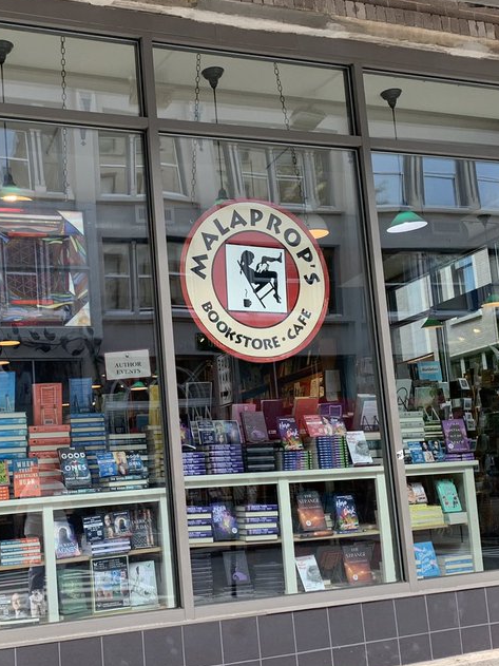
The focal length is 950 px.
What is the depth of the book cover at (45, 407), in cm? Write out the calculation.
Edge pixels: (47, 382), (47, 425)
True size ≈ 22.9 cm
Size in pixels = 425 − 382 = 43 px
Distance = focal length × true size ÷ size in pixels = 950 × 22.9 ÷ 43 = 505.9 cm
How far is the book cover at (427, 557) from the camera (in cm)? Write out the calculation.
Edge pixels: (424, 541), (429, 578)
True size ≈ 21.1 cm
Size in pixels = √((429 − 424)² + (578 − 541)²) = 37 px
Distance = focal length × true size ÷ size in pixels = 950 × 21.1 ÷ 37 = 541.8 cm
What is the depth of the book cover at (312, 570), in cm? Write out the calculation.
Edge pixels: (302, 555), (315, 591)
True size ≈ 20.5 cm
Size in pixels = √((315 − 302)² + (591 − 555)²) = 38 px
Distance = focal length × true size ÷ size in pixels = 950 × 20.5 ÷ 38 = 512.5 cm
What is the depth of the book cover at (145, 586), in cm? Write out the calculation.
Edge pixels: (141, 561), (145, 606)
True size ≈ 23.2 cm
Size in pixels = √((145 − 141)² + (606 − 561)²) = 45 px
Distance = focal length × true size ÷ size in pixels = 950 × 23.2 ÷ 45 = 489.8 cm
